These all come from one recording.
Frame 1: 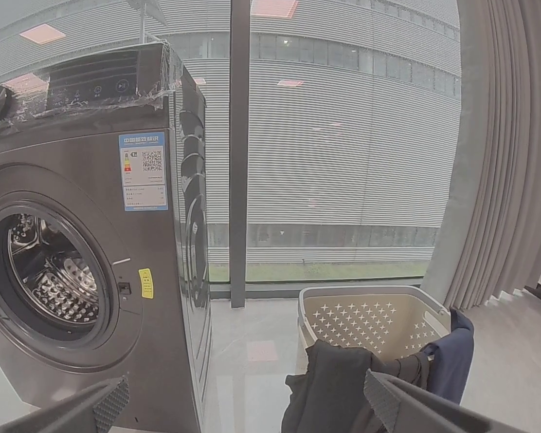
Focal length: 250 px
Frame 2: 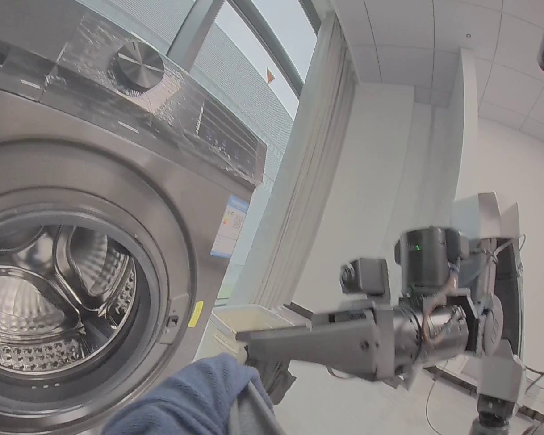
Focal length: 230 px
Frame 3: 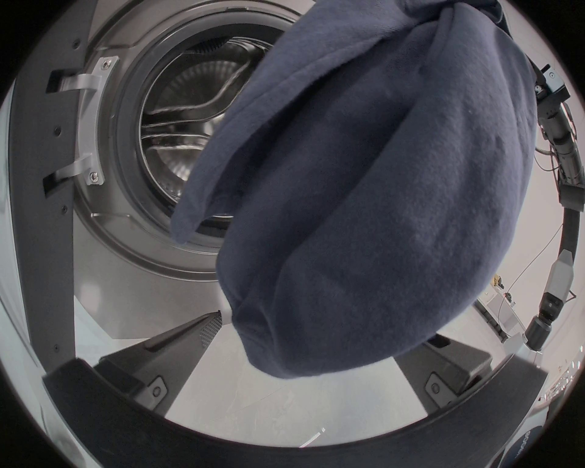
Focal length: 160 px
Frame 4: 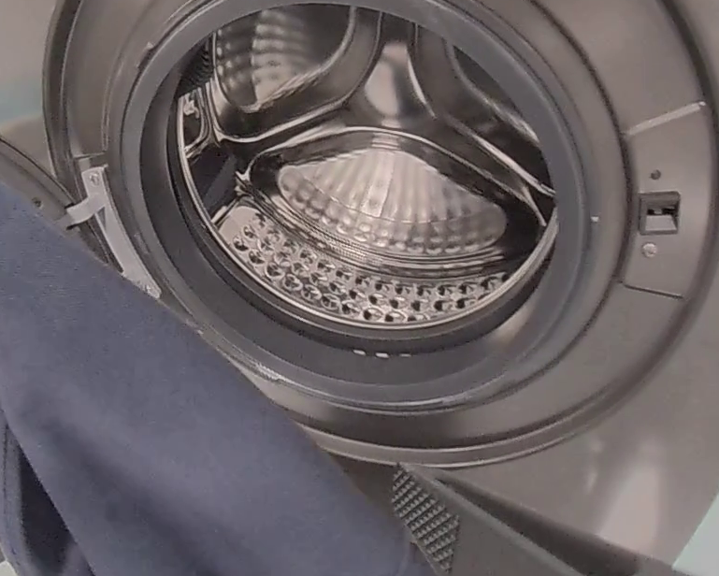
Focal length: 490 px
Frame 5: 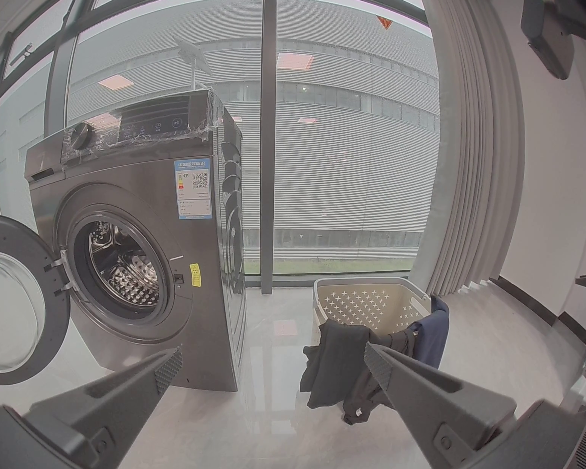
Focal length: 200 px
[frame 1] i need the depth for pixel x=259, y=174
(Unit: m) About 1.148 m.
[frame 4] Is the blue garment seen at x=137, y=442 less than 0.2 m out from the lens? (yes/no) Yes.
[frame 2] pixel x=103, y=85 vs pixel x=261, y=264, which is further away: Pixel x=261, y=264.
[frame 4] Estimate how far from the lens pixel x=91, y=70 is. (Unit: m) About 0.279 m.
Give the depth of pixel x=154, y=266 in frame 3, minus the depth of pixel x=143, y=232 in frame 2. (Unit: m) -0.094 m.
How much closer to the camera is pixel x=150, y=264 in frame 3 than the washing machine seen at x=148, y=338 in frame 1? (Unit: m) 0.213 m.
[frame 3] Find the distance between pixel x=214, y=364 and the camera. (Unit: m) About 0.300 m.
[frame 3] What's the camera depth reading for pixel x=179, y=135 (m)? About 0.307 m.
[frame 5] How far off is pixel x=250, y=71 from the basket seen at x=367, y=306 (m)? About 1.278 m.
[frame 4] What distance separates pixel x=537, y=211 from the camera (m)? About 0.575 m.
